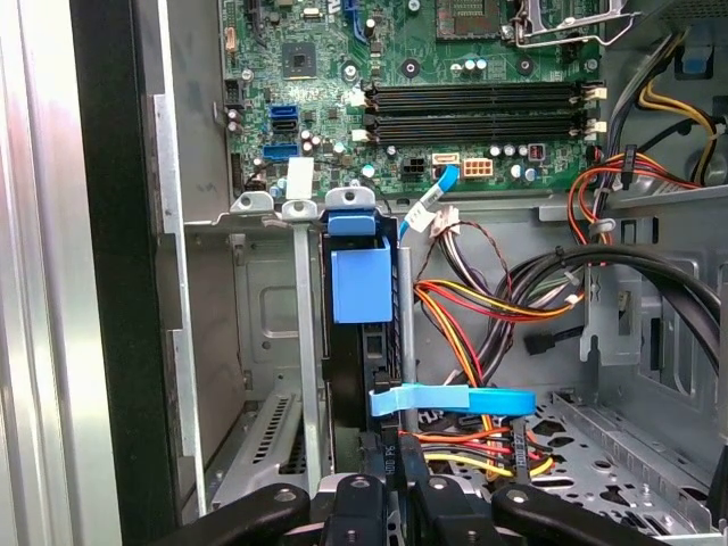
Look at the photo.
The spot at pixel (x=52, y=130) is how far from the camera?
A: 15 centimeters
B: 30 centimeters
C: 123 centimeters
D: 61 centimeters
B
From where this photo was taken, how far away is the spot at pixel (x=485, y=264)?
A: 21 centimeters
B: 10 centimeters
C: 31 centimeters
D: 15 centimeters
C
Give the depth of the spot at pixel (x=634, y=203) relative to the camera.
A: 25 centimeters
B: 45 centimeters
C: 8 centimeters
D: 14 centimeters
A
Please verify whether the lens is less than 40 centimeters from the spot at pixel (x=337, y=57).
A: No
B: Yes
B
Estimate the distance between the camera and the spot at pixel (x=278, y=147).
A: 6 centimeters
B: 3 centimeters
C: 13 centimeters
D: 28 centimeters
D
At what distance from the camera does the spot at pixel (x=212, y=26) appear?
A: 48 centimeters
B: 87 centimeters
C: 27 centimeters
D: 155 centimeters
C
